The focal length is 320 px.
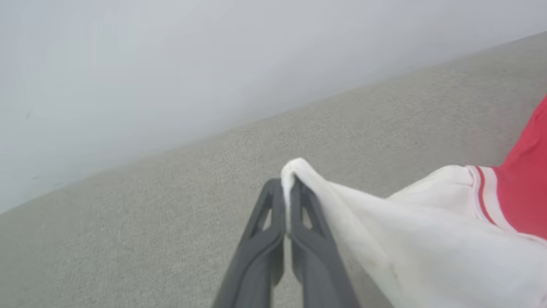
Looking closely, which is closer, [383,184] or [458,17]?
[383,184]

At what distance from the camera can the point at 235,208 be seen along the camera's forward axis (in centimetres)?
31.6

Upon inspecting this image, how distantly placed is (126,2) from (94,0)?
1.64 inches

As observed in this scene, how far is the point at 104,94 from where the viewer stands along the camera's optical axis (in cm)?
55.0

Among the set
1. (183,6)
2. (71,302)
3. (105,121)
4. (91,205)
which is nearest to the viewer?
(71,302)

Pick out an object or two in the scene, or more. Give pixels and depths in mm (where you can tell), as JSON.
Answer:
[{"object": "sleeve", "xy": [459, 253]}, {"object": "pale wall", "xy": [148, 37], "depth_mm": 514}]

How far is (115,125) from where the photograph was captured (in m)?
0.58

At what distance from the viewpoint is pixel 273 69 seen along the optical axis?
58.9 centimetres

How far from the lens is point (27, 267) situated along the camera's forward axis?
0.33m

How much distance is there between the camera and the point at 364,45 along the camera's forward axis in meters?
0.60

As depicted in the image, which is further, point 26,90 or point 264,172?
point 26,90

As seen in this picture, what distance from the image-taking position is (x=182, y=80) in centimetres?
56.4

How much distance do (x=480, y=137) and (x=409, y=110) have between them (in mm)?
92

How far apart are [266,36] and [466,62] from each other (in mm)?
324

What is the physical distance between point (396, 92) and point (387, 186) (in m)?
0.19

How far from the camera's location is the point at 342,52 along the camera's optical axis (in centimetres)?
59.9

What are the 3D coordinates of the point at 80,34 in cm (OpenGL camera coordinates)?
(-28.3, 17.6, -49.3)

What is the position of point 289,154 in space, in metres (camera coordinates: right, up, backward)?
(0.020, -0.001, -0.362)
